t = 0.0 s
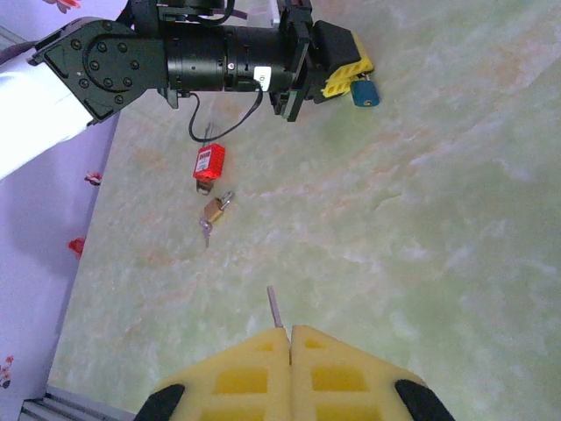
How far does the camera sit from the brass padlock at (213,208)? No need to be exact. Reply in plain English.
In this image, the depth of the brass padlock at (213,208) is roughly 44cm.
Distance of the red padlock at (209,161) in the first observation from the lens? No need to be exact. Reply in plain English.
The depth of the red padlock at (209,161) in the first observation is 47cm.
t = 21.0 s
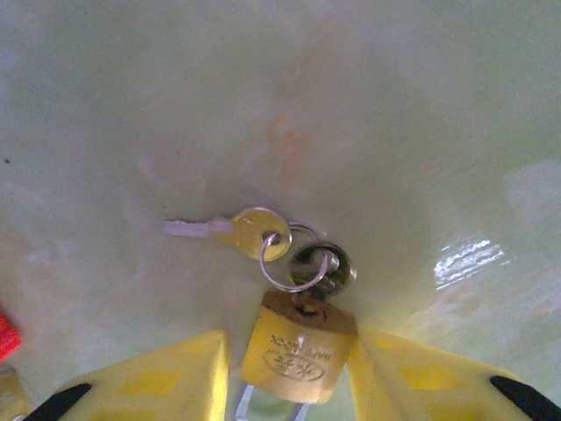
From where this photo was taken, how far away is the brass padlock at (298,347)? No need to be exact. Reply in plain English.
In camera coordinates, the brass padlock at (298,347) has a depth of 8cm.
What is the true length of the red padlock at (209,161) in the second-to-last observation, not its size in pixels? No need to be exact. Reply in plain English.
The true length of the red padlock at (209,161) in the second-to-last observation, not its pixel size, is 7cm.
